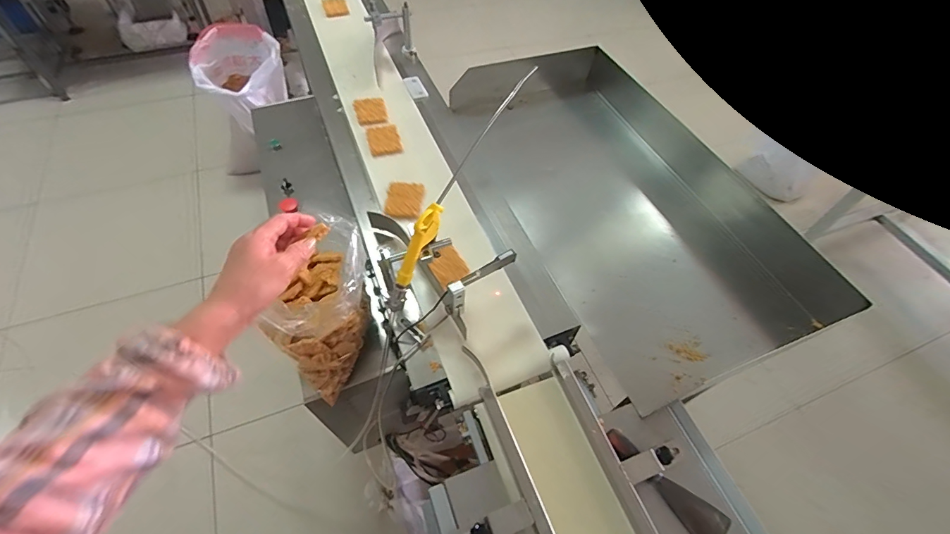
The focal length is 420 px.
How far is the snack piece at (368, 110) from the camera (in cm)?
96.9
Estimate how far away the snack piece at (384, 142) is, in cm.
92.0
